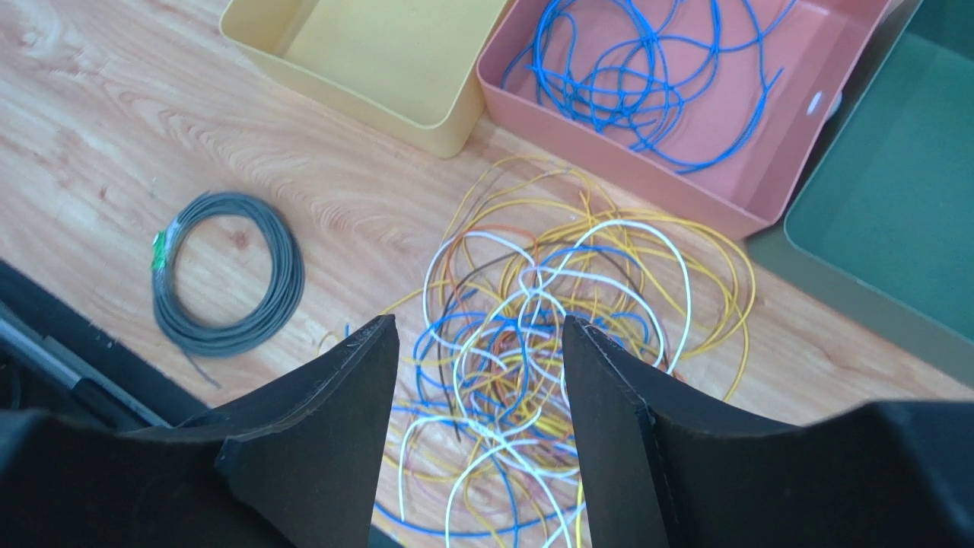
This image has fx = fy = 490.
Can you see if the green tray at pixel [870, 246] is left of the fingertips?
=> No.
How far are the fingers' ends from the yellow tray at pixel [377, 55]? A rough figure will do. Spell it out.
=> Three hundred six millimetres.
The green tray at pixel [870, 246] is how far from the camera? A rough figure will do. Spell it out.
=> Three hundred fourteen millimetres.
